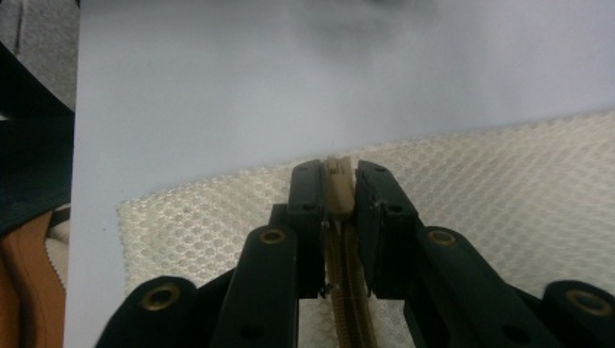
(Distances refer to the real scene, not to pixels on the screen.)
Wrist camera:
The distance of the spot at (190, 23) from the spot at (382, 29) is about 9.1 cm.
The Euclidean distance from the spot at (504, 261) to the spot at (427, 321) measures 6.8 cm.
The spot at (160, 34) has a depth from the camera of 15.0 cm.
